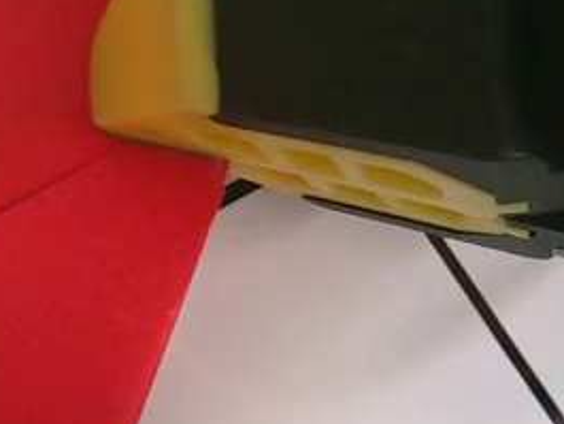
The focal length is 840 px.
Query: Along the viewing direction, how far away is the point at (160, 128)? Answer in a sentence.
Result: From the viewpoint of this photo, the point at (160, 128) is 11.9 cm away.
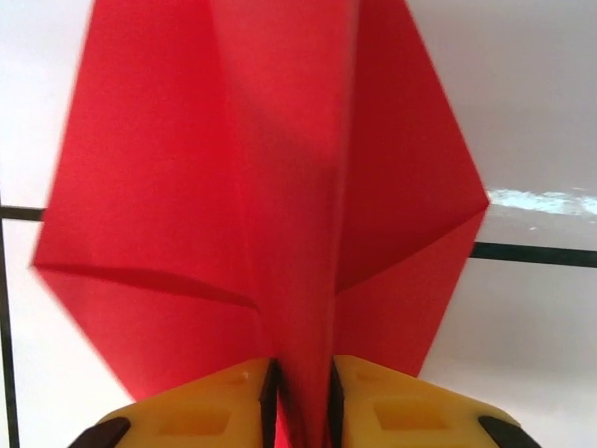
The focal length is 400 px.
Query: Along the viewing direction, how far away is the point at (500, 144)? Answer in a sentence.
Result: From the viewpoint of this photo, the point at (500, 144) is 9.2 cm away.
